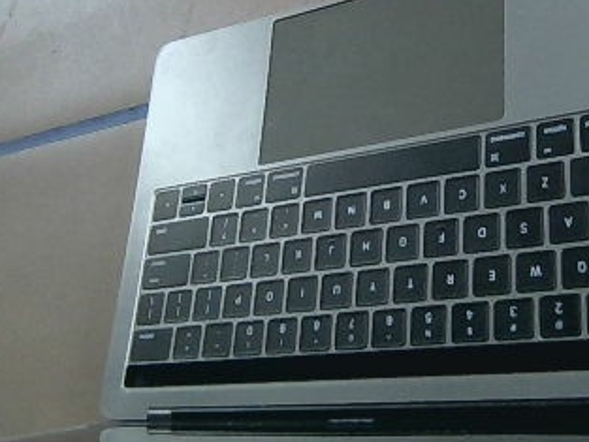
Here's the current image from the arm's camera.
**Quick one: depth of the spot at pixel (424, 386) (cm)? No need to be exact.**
36 cm

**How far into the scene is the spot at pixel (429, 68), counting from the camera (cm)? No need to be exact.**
40 cm

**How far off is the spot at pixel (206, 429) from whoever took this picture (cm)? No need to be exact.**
41 cm

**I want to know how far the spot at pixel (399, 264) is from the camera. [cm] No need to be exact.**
38 cm

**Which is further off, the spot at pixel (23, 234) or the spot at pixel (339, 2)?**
the spot at pixel (23, 234)

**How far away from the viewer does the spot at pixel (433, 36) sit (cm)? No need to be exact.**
41 cm

